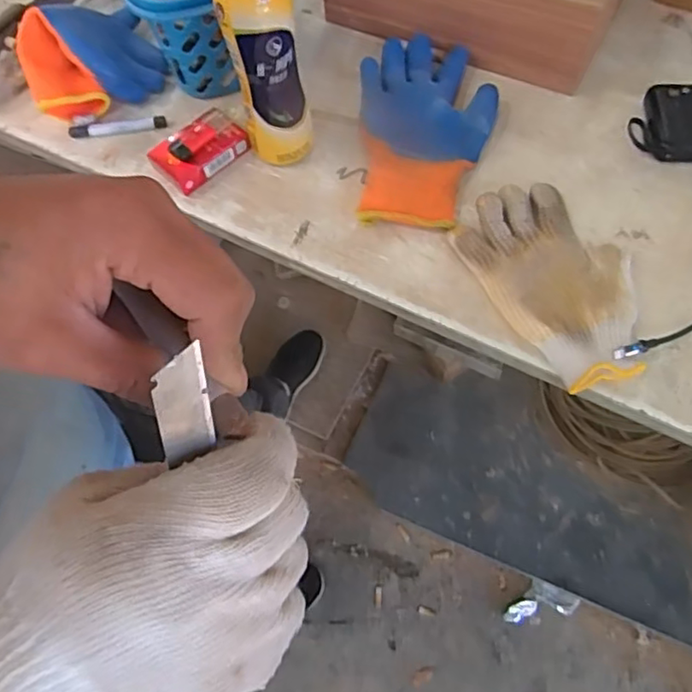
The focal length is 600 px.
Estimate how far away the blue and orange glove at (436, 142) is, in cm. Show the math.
Edge pixels: (425, 36), (426, 228)
Real size ≈ 19.6 cm
Size in the image = sqrt((426 - 425)^2 + (228 - 36)^2) = 192 px
Depth = focal length * real size / size in the image = 600 * 19.6 / 192 = 61.2 cm
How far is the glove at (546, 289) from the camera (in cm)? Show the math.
Edge pixels: (482, 193), (642, 372)
Real size ≈ 21.0 cm
Size in the image = sqrt((642 - 482)^2 + (372 - 193)^2) = 240 px
Depth = focal length * real size / size in the image = 600 * 21.0 / 240 = 52.5 cm
